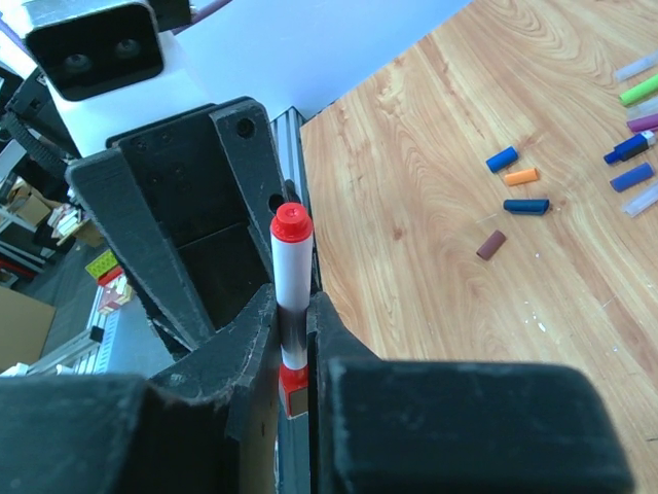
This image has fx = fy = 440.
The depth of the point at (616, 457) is 0.031 metres.
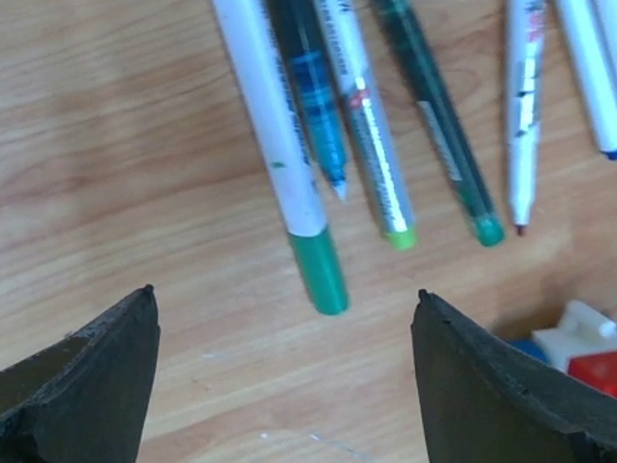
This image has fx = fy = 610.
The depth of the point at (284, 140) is 0.175 metres.
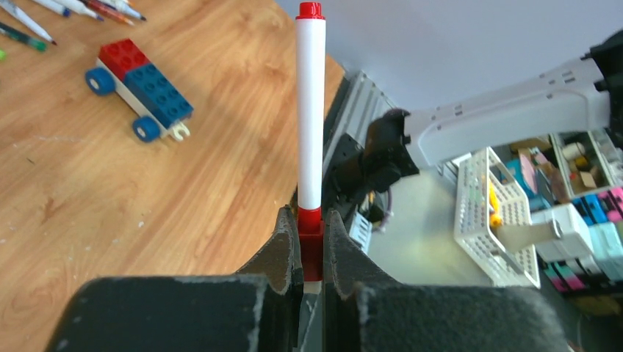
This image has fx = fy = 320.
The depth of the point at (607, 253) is 2.994 metres.
